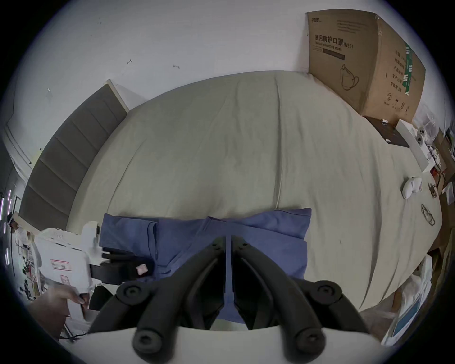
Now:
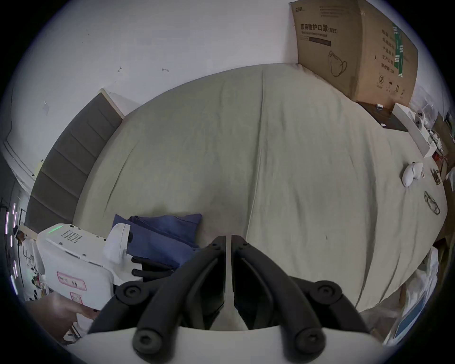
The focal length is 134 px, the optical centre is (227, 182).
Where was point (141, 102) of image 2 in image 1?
[148, 97]
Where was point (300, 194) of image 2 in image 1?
[318, 202]
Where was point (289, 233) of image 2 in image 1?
[310, 237]
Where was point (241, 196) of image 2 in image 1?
[265, 202]
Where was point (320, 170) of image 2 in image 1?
[335, 180]
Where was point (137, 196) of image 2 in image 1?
[148, 195]
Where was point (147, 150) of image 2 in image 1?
[158, 147]
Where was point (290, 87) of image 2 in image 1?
[304, 97]
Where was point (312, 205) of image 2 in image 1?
[329, 212]
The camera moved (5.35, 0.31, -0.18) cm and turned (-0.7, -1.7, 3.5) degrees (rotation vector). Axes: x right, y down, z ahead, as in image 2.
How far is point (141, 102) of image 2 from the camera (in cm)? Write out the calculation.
Same point in image 1: (148, 97)
Lens distortion: too large to triangulate
Estimated depth ≈ 85.8 cm
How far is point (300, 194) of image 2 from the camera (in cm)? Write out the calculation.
Same point in image 1: (318, 202)
Lens distortion: too large to triangulate
Estimated depth ≈ 21.0 cm
